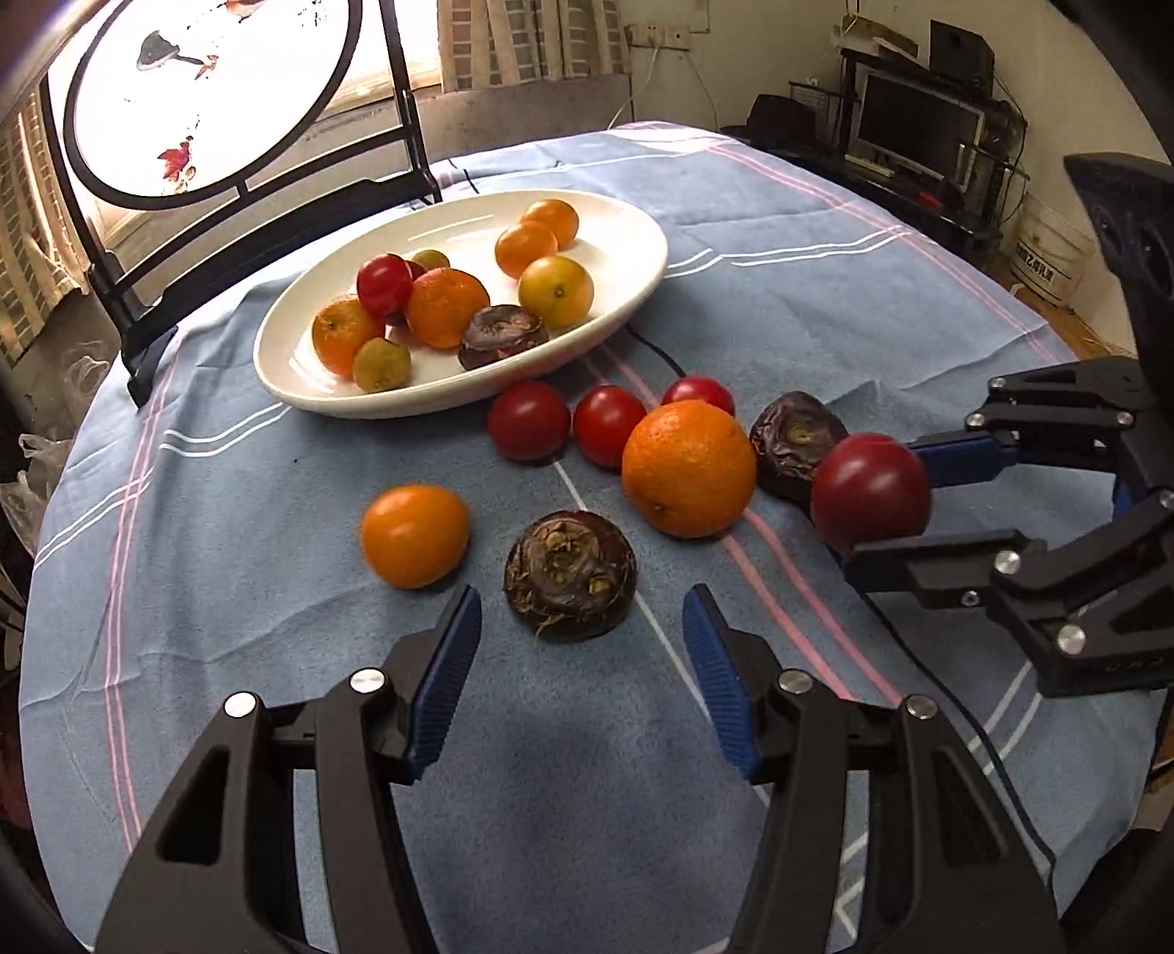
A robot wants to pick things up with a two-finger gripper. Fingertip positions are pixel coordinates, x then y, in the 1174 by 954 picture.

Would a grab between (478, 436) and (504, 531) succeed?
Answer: No

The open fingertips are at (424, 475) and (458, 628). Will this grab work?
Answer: Yes

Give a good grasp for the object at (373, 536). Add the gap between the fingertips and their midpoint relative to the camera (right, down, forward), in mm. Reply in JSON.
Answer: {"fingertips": [[373, 600], [467, 490]], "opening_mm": 53, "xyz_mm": [-56, 21, 151]}

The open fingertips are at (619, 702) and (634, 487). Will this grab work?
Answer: No

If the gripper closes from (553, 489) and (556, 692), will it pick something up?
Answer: Yes

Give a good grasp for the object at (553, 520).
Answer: [[558, 481], [587, 704]]

